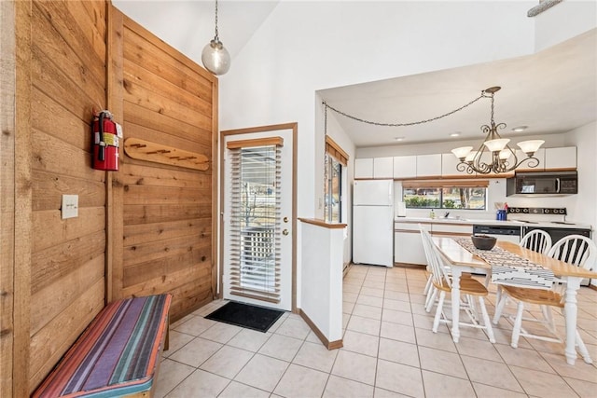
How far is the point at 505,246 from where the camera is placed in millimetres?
2953

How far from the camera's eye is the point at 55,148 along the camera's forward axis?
3.83 feet

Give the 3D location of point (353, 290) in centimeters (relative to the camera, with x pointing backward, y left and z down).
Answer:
(-347, -79, 132)

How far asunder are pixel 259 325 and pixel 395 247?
10.7 feet

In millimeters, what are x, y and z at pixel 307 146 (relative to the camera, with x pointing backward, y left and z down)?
(-2695, -99, -586)

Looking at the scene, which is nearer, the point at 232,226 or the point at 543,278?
the point at 543,278

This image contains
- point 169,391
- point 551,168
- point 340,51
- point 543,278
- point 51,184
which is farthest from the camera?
point 551,168

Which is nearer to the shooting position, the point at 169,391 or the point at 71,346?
the point at 71,346

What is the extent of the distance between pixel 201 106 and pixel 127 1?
105 cm

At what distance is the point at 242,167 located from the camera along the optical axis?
2.97 m

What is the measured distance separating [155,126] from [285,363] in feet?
7.89

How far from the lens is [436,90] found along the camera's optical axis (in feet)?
8.82

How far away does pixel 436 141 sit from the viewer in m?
4.95

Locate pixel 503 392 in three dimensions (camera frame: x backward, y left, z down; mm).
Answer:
(-1638, -1395, 1322)

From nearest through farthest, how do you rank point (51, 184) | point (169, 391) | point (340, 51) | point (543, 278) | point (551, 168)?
point (51, 184) → point (169, 391) → point (543, 278) → point (340, 51) → point (551, 168)

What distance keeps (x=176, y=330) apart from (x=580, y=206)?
609 cm

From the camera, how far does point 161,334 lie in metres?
1.48

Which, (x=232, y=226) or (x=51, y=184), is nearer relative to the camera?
(x=51, y=184)

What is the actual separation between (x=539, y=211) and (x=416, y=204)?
2.00 metres

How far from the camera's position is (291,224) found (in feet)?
9.11

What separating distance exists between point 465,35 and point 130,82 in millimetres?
3023

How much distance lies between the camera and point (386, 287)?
3.59 metres

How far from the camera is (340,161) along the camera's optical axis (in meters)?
4.11
